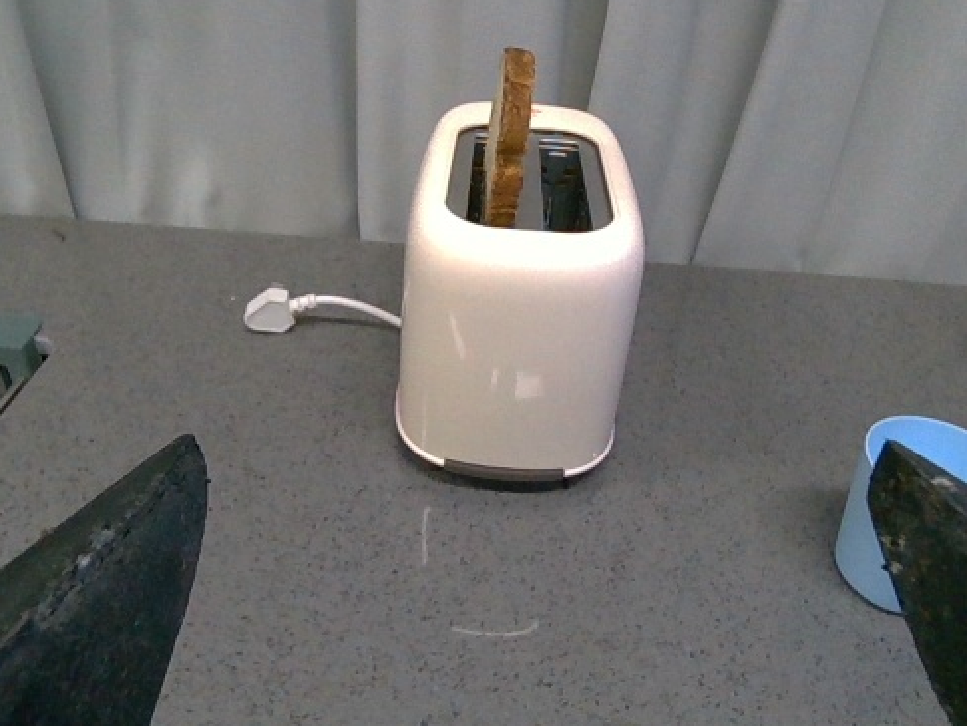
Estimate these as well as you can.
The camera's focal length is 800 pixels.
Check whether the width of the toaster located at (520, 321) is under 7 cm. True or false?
false

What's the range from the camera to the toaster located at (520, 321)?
about 40.7 cm

